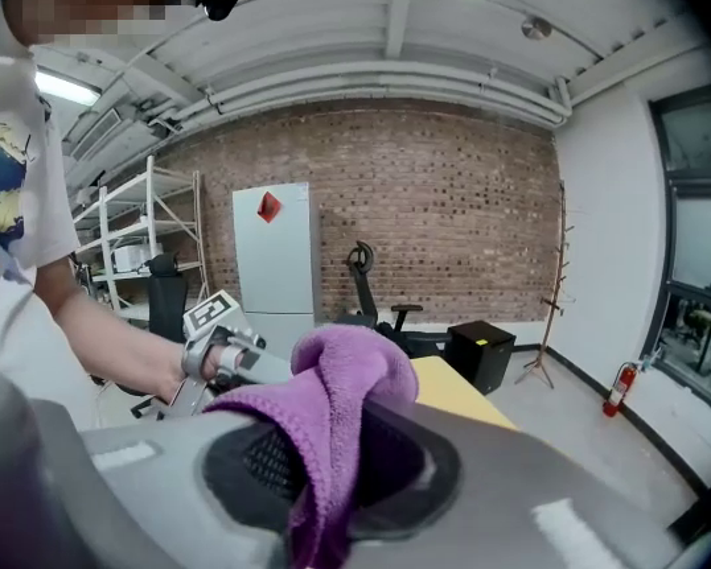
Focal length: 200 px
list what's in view A purple cloth, a person's arm, a fridge, white shelving, office chairs, a black box, a coat rack, a fire extinguisher and a window.
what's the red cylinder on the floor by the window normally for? putting out fires
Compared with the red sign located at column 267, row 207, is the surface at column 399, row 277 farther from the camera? yes
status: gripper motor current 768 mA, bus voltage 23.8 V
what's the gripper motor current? 768 mA
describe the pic A wide-angle view of a room with a brick wall, where a purple cloth is up close to the camera and a person stands on the left.
